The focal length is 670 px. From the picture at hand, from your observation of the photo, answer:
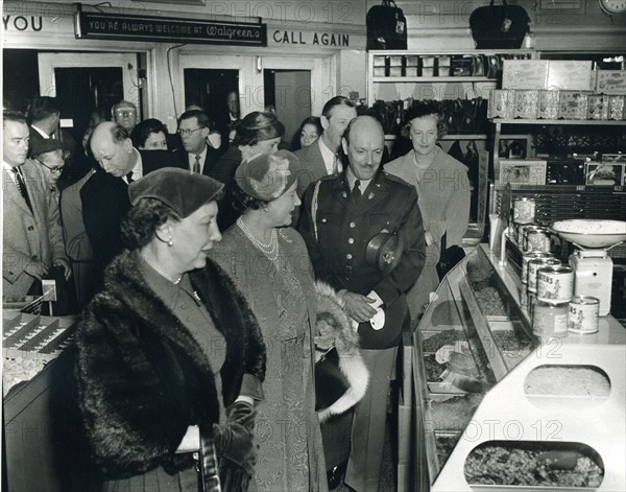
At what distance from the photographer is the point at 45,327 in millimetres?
2820

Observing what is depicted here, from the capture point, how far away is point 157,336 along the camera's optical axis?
5.52ft

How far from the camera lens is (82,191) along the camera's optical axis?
3.52 metres

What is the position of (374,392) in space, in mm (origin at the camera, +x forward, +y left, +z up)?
(2941, -269, -643)

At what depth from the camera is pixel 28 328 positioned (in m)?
2.75

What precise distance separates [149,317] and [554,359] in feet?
3.43

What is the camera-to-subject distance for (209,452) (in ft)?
5.68

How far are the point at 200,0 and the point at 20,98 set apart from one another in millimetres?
1720

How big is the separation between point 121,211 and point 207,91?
3.03 metres

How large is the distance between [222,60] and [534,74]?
9.90 feet

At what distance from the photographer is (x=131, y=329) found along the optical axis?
1.65m

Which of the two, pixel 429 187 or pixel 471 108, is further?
pixel 471 108

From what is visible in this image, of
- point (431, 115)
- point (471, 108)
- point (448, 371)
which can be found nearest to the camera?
point (448, 371)

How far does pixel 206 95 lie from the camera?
626cm

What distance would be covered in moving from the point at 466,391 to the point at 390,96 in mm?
4954

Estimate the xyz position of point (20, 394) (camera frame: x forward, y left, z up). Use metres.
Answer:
(2.36, 1.03, -0.52)

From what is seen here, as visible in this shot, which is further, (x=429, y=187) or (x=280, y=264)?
(x=429, y=187)

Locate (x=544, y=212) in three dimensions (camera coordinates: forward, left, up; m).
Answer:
(3.47, -1.20, 0.17)

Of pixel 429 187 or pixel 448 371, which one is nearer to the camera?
pixel 448 371

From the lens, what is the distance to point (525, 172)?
463cm

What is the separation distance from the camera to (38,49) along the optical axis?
5.22 meters

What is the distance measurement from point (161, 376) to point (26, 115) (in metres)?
4.09

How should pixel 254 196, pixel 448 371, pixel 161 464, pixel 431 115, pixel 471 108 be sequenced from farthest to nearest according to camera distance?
pixel 471 108
pixel 431 115
pixel 448 371
pixel 254 196
pixel 161 464
